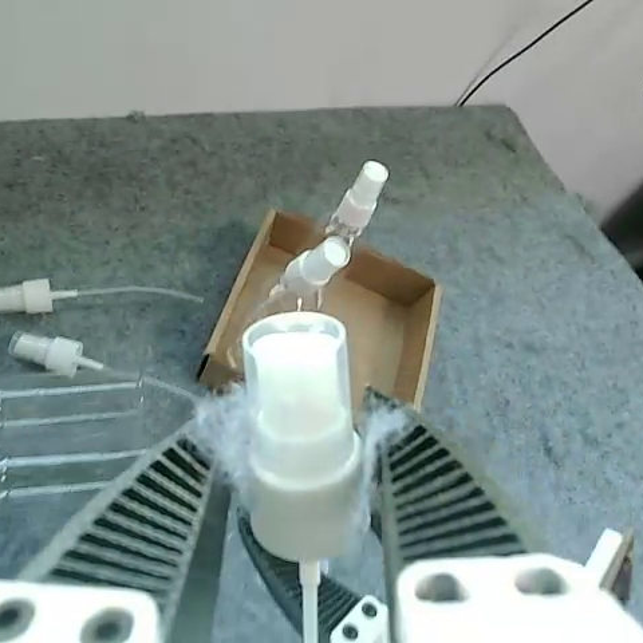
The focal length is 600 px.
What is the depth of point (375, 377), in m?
0.478
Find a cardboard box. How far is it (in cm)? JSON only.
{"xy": [386, 302], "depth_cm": 52.2}
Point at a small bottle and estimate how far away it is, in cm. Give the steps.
Position in the image: (18, 474)
Edges: (36, 441), (48, 496)
Size in pixels = sqrt((48 - 36)**2 + (496 - 441)**2) = 56 px
Real size ~ 3.5 cm
Distance = focal length * real size / size in pixels = 600 * 3.5 / 56 = 37.5 cm
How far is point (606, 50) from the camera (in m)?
0.730
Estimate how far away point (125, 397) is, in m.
0.409
